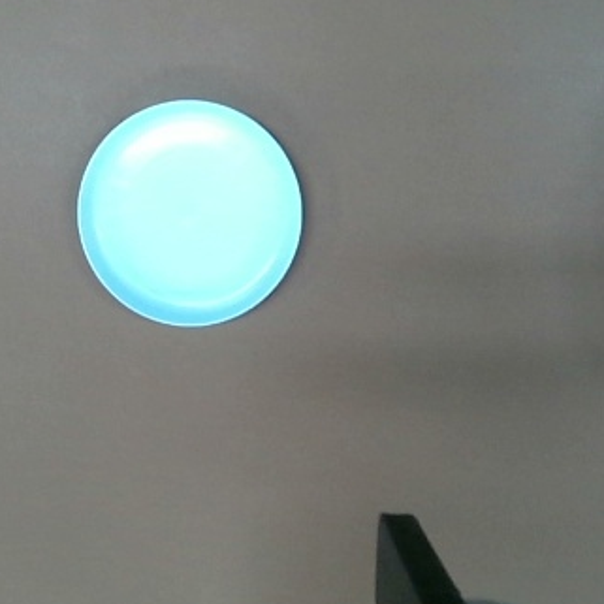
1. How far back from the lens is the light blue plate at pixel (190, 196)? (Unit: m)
0.610 metres
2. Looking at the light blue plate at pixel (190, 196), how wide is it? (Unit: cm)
18.5 centimetres
